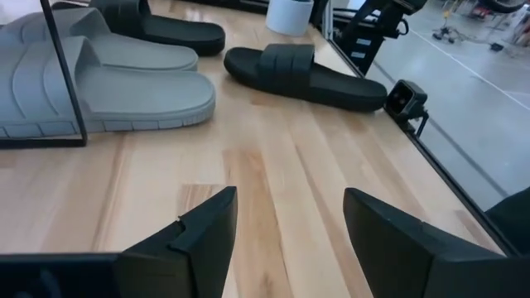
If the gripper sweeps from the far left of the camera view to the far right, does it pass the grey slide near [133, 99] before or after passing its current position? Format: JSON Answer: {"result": "before"}
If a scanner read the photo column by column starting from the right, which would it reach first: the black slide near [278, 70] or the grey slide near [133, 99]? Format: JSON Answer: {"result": "the black slide"}
